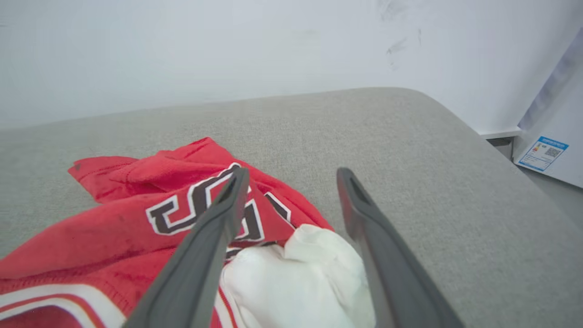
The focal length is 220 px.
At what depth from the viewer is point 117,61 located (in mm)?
494

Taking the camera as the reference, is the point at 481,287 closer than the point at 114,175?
Yes

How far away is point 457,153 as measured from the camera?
0.270 meters

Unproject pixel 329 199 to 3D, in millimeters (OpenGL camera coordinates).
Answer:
(39, -38, -222)

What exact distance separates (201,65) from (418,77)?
1.825ft

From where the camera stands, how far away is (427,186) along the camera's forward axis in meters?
0.231

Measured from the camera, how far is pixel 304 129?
31.5cm

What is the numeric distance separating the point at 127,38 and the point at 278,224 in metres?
0.557

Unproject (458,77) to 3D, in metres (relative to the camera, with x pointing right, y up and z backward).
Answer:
(0.463, 0.230, -0.598)

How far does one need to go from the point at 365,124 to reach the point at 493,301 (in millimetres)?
232

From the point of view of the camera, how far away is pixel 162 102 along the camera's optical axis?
566mm

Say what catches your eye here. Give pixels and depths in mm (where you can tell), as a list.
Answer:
- bunched white sleeve (309, 269): 133 mm
- blue label (542, 153)
- garment (150, 218): 129 mm

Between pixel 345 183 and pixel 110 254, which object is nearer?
pixel 345 183

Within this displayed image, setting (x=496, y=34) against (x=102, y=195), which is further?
(x=496, y=34)

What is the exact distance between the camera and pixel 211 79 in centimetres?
54.3

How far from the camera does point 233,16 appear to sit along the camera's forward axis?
465 millimetres

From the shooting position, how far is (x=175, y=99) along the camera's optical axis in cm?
56.5

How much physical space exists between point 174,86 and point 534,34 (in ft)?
3.055
